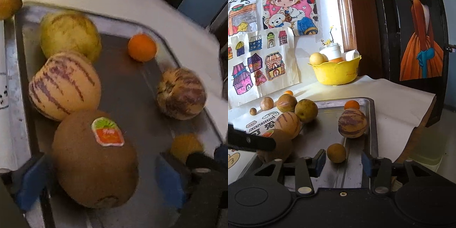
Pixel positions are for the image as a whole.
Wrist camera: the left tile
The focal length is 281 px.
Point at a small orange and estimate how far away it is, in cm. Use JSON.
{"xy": [141, 48], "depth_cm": 30.9}
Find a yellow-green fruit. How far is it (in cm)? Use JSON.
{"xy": [69, 35], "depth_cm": 22.6}
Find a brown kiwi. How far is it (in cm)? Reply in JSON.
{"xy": [95, 160], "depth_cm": 13.1}
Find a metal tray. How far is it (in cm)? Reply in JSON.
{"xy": [17, 70], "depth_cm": 21.6}
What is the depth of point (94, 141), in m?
0.135
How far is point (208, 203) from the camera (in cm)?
7.5
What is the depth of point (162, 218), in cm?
19.2
